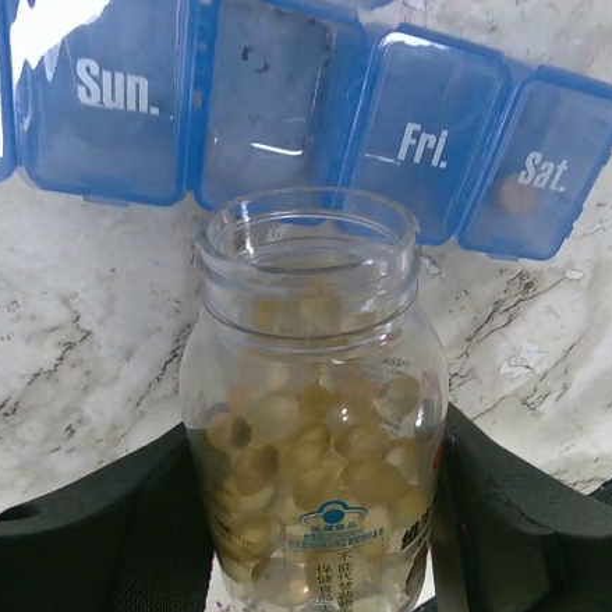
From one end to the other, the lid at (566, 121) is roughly 3.9 centimetres.
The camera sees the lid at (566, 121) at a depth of 11.0 centimetres.
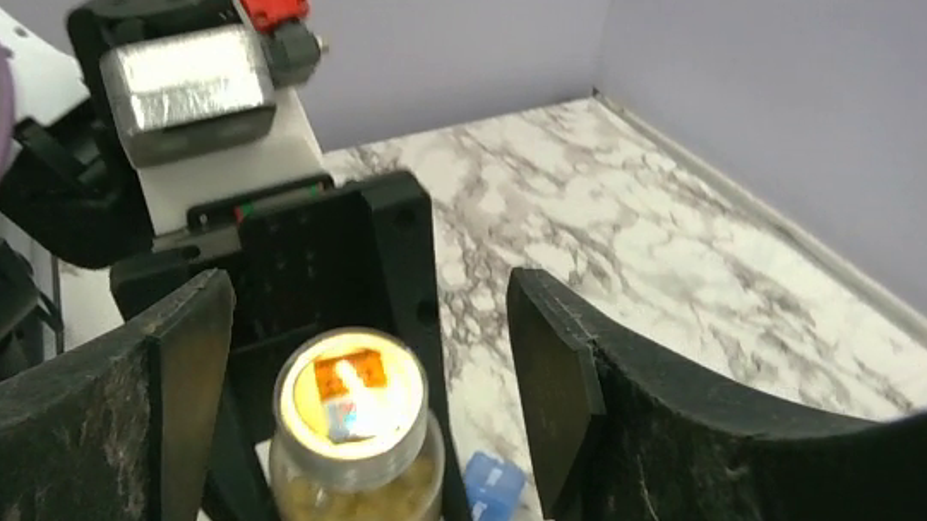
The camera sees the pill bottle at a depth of 16.3 centimetres.
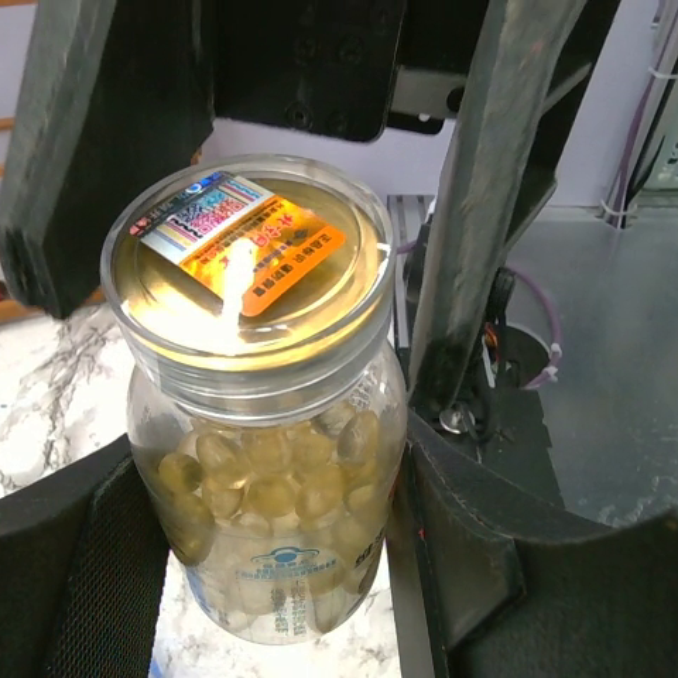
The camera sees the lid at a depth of 6.9 centimetres.
